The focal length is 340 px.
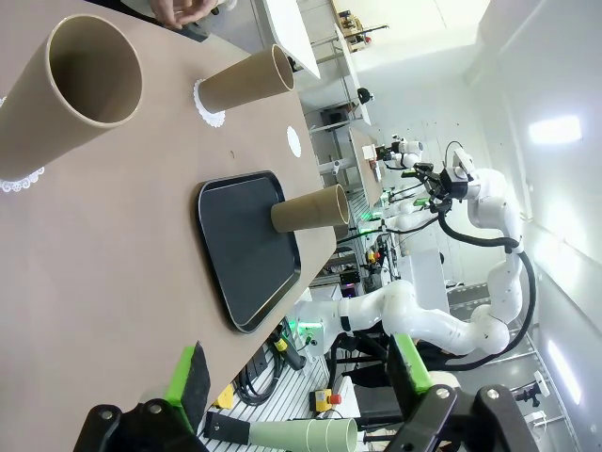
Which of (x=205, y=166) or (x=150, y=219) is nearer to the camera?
(x=150, y=219)

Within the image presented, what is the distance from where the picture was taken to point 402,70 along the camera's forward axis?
395.1 cm

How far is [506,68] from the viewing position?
10.816 feet

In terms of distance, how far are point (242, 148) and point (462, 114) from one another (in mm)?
4940

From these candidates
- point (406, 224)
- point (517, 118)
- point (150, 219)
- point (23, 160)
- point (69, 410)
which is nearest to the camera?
point (23, 160)

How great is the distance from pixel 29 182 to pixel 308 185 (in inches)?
32.95

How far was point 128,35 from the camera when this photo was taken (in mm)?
403

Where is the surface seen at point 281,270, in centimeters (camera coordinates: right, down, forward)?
(-3.8, 9.2, 74.5)

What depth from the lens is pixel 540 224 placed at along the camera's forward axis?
11.053 feet

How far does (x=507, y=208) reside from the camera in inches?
31.77

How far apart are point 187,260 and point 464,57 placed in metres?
4.632

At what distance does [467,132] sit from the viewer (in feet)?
15.107

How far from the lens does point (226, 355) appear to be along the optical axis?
0.498 meters

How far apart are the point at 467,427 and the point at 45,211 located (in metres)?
0.362

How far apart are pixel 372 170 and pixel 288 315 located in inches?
76.71

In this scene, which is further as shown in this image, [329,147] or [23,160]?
[329,147]

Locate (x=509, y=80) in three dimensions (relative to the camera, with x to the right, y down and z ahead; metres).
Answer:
(2.570, -1.808, 3.338)

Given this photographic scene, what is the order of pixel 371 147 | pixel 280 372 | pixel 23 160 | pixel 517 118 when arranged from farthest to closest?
1. pixel 517 118
2. pixel 371 147
3. pixel 280 372
4. pixel 23 160

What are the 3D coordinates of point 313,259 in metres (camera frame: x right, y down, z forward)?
(0.041, 0.086, 0.952)

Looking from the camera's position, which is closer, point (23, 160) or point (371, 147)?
point (23, 160)

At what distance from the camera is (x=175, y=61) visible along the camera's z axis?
506 millimetres

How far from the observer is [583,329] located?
255.8 centimetres

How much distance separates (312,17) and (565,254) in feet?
13.607
